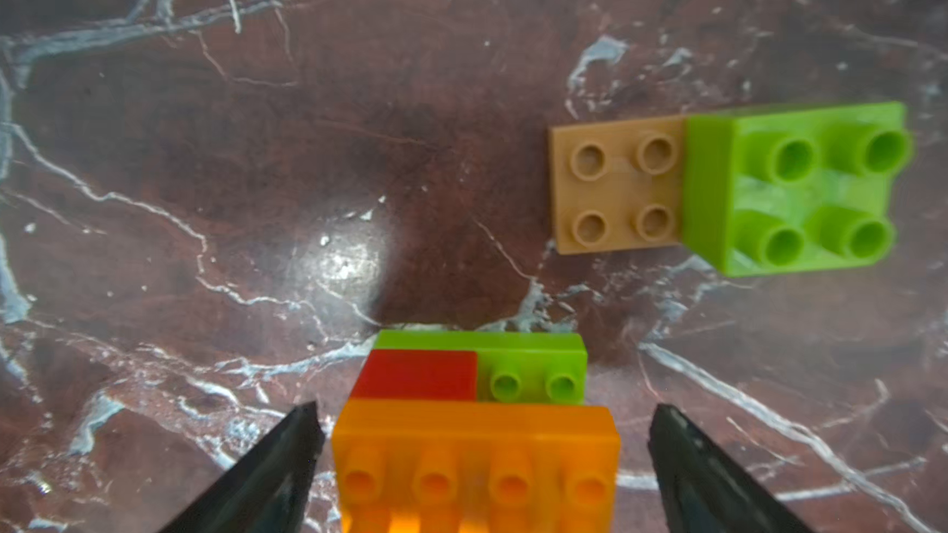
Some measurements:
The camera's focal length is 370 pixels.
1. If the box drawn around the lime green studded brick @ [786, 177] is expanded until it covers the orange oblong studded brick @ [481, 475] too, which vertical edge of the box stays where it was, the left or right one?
right
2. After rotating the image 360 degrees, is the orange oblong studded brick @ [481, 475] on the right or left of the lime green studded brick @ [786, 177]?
left
